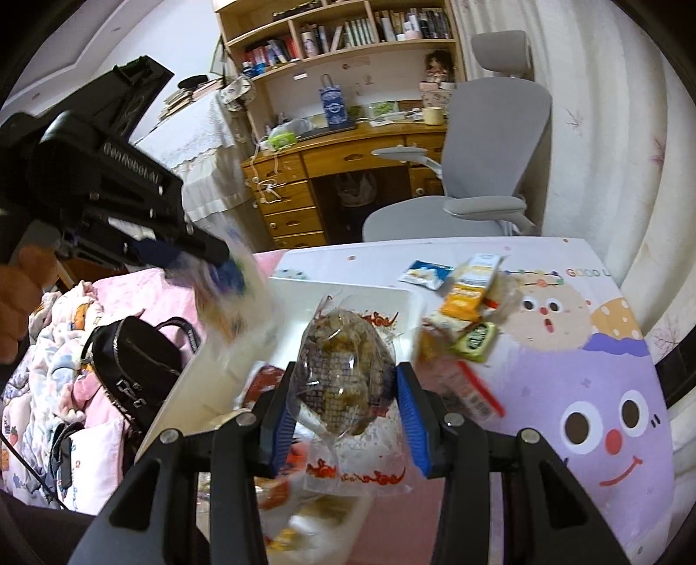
<question>I want to know how far the spot at pixel x=398, y=504 is from the camera. Answer in a sentence.</question>
<answer>Looking through the camera, the spot at pixel x=398, y=504 is about 202 millimeters away.</answer>
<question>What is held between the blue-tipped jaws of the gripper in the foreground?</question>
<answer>A brownish item in clear plastic packaging</answer>
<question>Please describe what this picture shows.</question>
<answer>A gripper holds a clear-wrapped item above a white bin on a table with a cartoon-patterned cover, with another gripper to the left and a desk, a chair and shelves of books in the background.</answer>
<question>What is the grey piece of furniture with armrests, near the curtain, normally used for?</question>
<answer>Sitting on</answer>
<question>Please tell me the depth of the spot at pixel x=443, y=96 as seen from the camera. Answer in a sentence.</question>
<answer>The spot at pixel x=443, y=96 lies at roughly 1070 millimeters from the camera.</answer>
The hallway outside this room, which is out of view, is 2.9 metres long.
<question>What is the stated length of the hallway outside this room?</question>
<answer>2.9 metres</answer>
<question>The small green wrapped snack at pixel x=474, y=339 and the spot at pixel x=444, y=438: which is further from the camera? Answer in a sentence.</question>
<answer>Seen from the camera, of the small green wrapped snack at pixel x=474, y=339 and the spot at pixel x=444, y=438 the further one is the small green wrapped snack at pixel x=474, y=339.</answer>
